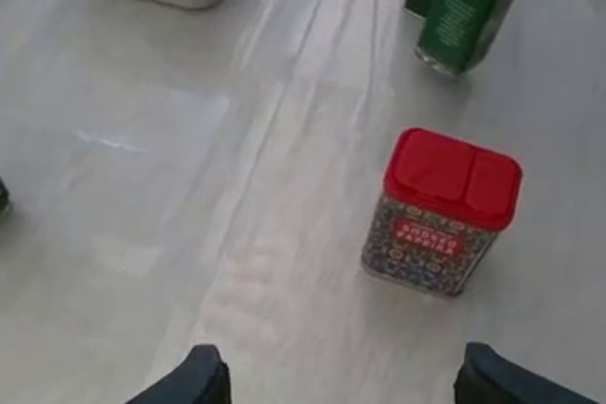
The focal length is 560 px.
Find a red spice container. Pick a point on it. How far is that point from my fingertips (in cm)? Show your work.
Where the fingertips would meet: at (341, 376), depth ≈ 11.0 cm
Red spice container: at (447, 202), depth ≈ 27.6 cm
Ahead = object depth - fingertip depth = 27.6 - 11.0 = 16.6 cm
Right of the fingertips ≈ 6.8 cm
Down from the fingertips ≈ -5.7 cm
Total distance = √(ahead² + right² + down²) = √(16.6² + 6.8² + (-5.7)²) = 18.8 cm
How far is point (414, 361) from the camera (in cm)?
31.5
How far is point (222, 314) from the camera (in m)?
0.324
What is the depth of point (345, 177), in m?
0.377
